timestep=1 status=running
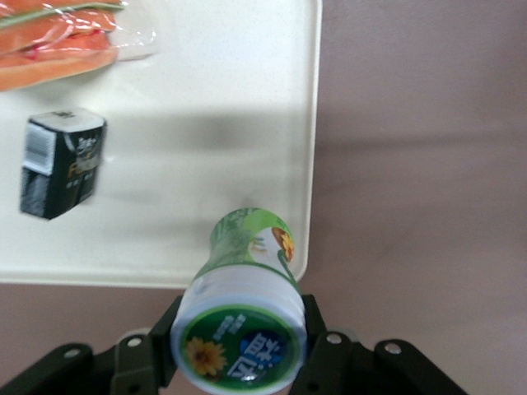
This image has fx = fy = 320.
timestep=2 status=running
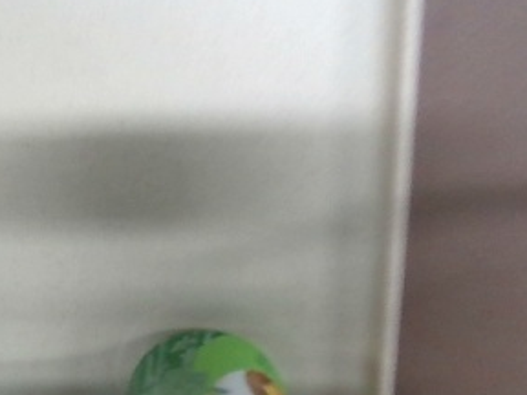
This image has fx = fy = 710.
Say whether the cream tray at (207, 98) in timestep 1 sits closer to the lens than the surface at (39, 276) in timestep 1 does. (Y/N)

Y.

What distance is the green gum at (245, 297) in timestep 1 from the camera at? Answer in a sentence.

It's 4.6 inches away.

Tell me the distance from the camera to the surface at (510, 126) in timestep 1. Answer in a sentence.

It's roughly 9.7 inches from the lens.

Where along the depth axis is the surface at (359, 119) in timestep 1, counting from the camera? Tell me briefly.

9.8 inches from the camera.

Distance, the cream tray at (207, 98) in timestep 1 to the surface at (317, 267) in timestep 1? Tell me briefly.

7.1 inches or so.

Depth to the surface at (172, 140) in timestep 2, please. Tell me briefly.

Around 8.3 inches.

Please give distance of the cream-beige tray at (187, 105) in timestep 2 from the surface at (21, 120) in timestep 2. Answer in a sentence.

It's about 2.0 inches.

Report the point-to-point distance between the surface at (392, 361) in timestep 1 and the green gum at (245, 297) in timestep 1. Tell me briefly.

About 2.1 inches.

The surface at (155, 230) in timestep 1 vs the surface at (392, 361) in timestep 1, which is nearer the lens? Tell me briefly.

The surface at (392, 361) in timestep 1, I think.

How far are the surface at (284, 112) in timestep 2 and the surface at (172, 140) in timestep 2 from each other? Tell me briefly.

About 1.3 inches.

